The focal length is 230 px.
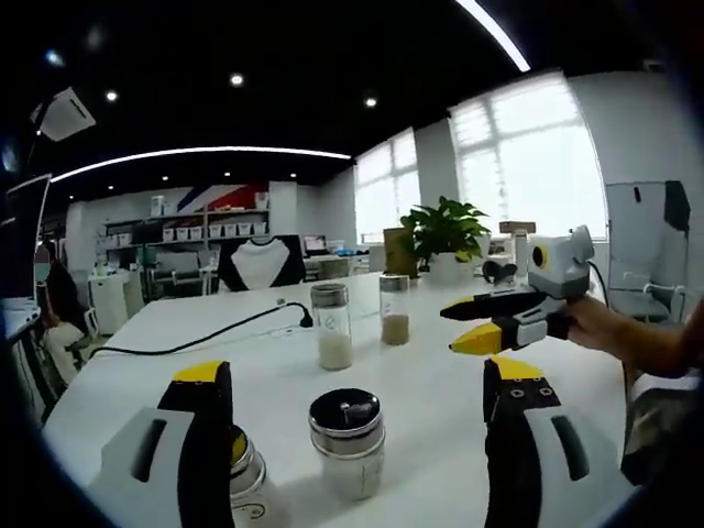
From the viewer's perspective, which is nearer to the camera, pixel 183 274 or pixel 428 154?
pixel 428 154

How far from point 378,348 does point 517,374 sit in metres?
0.32

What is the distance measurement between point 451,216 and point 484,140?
199.0 centimetres

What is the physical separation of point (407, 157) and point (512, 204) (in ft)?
5.83

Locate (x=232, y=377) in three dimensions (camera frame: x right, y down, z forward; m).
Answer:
(-0.185, 0.169, 0.270)

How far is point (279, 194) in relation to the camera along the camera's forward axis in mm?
4974

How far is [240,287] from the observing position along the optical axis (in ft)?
3.40

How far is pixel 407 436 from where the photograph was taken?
0.17m

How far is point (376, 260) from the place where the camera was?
2.19 m

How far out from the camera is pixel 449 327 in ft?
1.46

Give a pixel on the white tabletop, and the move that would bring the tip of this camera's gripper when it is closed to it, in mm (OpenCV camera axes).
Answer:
(430,374), offset (101, 105, 157)

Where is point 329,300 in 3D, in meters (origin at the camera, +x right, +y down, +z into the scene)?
(-0.040, 0.052, 0.304)

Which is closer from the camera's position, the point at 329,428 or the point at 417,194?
the point at 329,428

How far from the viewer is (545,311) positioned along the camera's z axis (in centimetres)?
16.6

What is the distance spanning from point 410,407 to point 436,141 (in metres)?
3.15

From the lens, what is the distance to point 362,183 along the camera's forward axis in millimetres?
4222

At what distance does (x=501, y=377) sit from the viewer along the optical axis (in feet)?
0.26

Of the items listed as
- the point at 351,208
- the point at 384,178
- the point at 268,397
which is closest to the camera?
the point at 268,397
